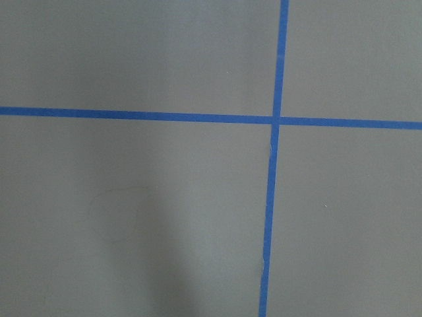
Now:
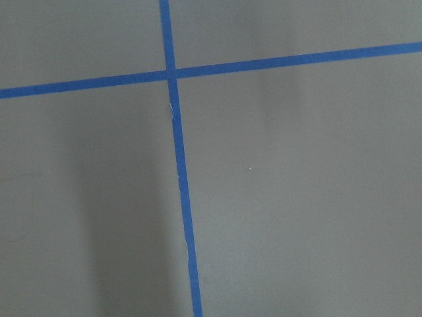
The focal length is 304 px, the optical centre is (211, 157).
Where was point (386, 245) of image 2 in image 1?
[407, 263]
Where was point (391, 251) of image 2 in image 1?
[410, 269]
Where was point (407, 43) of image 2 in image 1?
out of view
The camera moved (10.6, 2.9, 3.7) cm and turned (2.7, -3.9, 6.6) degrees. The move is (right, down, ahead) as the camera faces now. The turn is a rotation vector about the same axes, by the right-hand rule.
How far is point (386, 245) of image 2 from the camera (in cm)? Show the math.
Match in image 1: (407, 263)
Lens distortion: small
Corrected for the turn = (407, 263) rotated by (-2.7, 3.9, -6.6) degrees = (454, 259)
Shift in x = 454 − 386 = 68 px
Pixels from centre = 454 − 211 = 243 px
Depth = (focal length × move right − pixels from centre × move ahead) / shift = (304 × 10.6 − 243 × 3.7) / 68 = (3222.4 − 899.1) / 68 = 2323.3 / 68 = 34.2 cm
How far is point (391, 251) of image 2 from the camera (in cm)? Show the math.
Match in image 1: (410, 269)
Lens distortion: small
Corrected for the turn = (410, 269) rotated by (-2.7, 3.9, -6.6) degrees = (458, 265)
Shift in x = 458 − 391 = 67 px
Pixels from centre = 458 − 211 = 247 px
Depth = (focal length × move right − pixels from centre × move ahead) / shift = (304 × 10.6 − 247 × 3.7) / 67 = (3222.4 − 913.9) / 67 = 2308.5 / 67 = 34.5 cm
